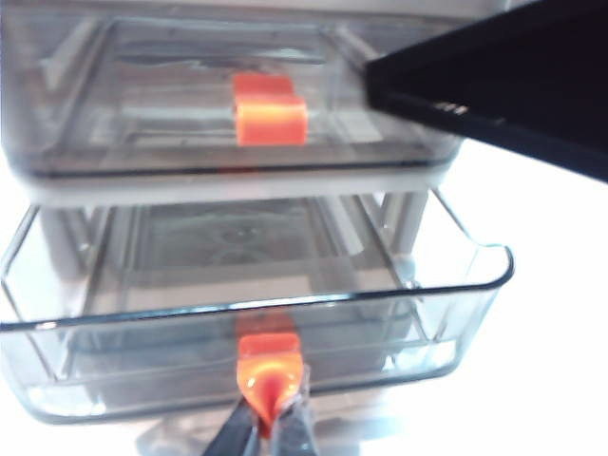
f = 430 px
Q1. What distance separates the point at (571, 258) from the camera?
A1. ~11.0 inches

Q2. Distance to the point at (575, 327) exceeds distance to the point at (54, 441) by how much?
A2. ~2.8 inches

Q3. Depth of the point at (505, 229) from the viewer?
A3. ~11.8 inches

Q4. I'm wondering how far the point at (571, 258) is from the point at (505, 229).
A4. ~1.7 inches

